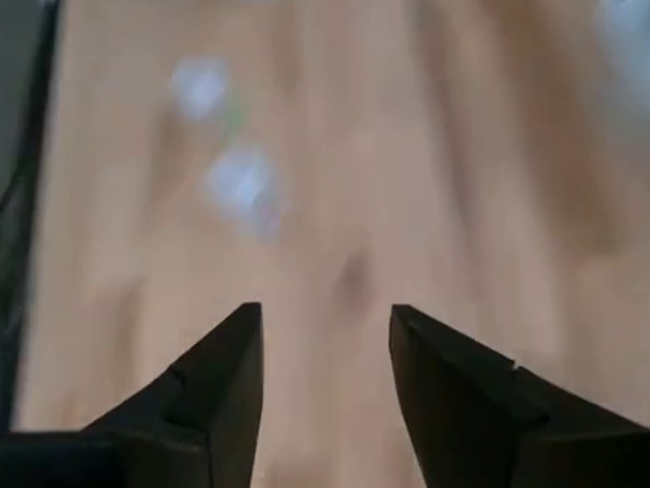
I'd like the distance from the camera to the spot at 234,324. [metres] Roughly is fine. 0.09m
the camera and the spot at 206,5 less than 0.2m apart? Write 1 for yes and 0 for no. 0
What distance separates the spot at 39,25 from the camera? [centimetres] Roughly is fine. 47cm
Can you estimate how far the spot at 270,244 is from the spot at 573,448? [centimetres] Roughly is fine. 29cm
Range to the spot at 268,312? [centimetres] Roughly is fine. 32cm
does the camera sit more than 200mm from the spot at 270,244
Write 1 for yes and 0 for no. 1
